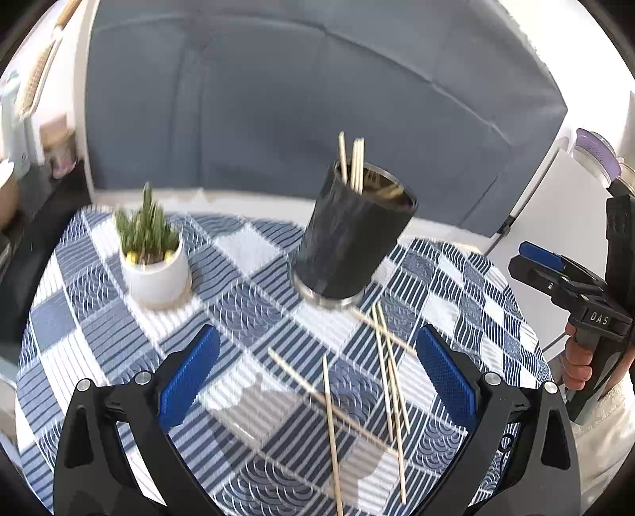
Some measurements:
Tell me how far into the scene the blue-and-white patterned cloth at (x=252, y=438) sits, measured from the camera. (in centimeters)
17.9 centimeters.
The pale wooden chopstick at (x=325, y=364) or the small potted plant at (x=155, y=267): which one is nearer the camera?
The small potted plant.
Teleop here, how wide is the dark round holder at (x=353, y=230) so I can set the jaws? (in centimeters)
9.6 centimeters.
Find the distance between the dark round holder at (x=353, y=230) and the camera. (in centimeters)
24.2 centimeters.
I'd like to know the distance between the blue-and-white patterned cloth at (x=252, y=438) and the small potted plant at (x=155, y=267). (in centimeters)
18.4 centimeters.
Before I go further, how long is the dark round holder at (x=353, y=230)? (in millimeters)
195 millimeters.
